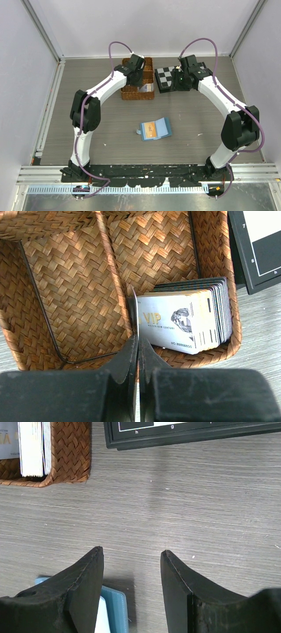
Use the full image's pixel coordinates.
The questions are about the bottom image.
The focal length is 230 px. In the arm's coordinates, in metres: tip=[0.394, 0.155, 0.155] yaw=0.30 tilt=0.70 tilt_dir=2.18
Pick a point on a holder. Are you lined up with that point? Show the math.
Holder: pixel (118, 610)
Going straight down, the gripper lands at: (161, 517)
Offset right in the image ≈ -0.048 m
Offset up in the image ≈ -0.118 m
Image right, in the arm's axes = (cos(yaw), sin(yaw)) = (cos(0.30), sin(0.30)) = (0.955, 0.296)
Image up, in the arm's axes = (-sin(yaw), cos(yaw)) = (-0.296, 0.955)
Move = offset right × image right + offset up × image up = -0.048 × (0.955, 0.296) + (-0.118) × (-0.296, 0.955) = (-0.011, -0.127) m
New position = tip + move = (0.394, 0.155) + (-0.011, -0.127) = (0.383, 0.028) m
Length of the move = √((-0.011)² + (-0.127)²) = 0.127 m
Lined up (within 0.02 m)? 0.127 ≥ 0.02, so no
